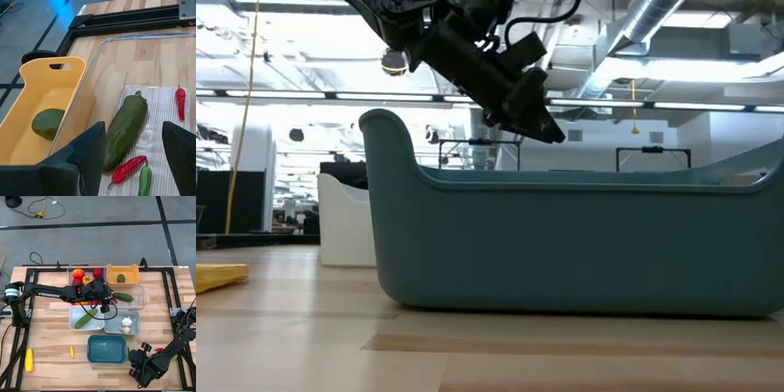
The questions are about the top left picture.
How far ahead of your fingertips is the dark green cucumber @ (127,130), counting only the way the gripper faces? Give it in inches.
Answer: 5.0 in
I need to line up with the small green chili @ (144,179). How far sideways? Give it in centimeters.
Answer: Right: 2.4 cm
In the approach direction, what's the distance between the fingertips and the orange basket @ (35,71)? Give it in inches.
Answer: 9.5 in
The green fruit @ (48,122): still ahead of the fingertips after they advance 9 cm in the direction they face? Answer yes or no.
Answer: Yes
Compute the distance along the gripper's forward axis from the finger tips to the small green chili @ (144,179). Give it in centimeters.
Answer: 8.0 cm
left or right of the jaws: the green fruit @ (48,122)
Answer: Left
